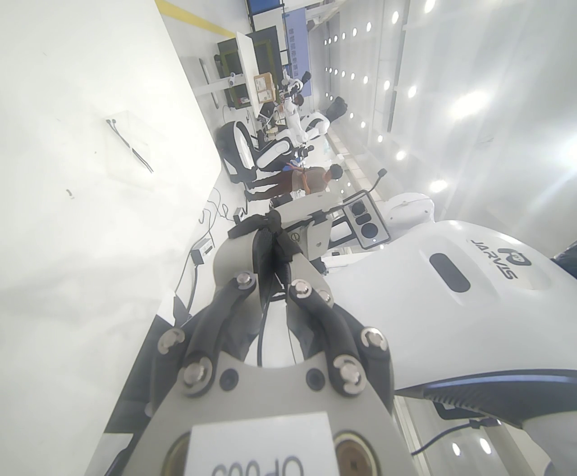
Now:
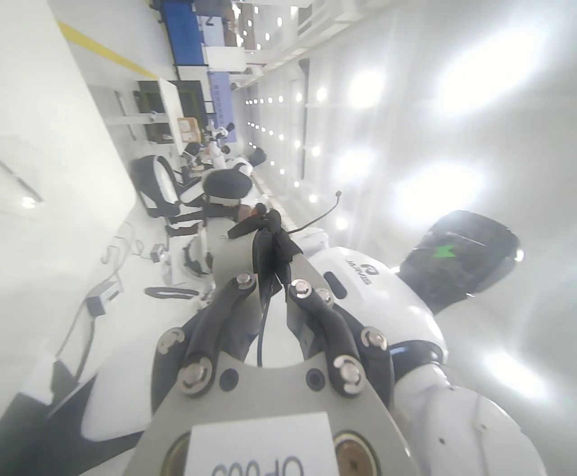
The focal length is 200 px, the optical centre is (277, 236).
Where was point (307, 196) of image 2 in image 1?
[393, 154]
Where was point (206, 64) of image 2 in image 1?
[282, 4]
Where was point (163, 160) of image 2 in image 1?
[242, 126]
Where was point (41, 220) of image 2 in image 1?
[154, 188]
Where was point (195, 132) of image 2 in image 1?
[271, 89]
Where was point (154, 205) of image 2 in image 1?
[235, 171]
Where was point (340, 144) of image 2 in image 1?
[452, 76]
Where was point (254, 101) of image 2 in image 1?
[334, 38]
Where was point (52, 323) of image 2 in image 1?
[168, 274]
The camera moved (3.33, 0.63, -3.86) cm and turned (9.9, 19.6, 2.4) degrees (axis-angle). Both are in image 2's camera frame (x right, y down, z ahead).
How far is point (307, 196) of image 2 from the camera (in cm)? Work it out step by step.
Same point in image 1: (393, 154)
Lens distortion: small
With the camera's turn undone = (393, 154) rotated by (-9.9, -19.6, -2.4) degrees = (308, 197)
Parallax in x = 308 - 307 = 1 px, too small to triangulate
Depth ≈ 622.5 cm
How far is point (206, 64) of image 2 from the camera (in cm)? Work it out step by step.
Same point in image 1: (282, 4)
Lens distortion: small
With the camera's turn undone = (282, 4) rotated by (-9.9, -19.6, -2.4) degrees = (208, 64)
Parallax in x = 208 - 206 = 2 px, too small to triangulate
Depth ≈ 469.4 cm
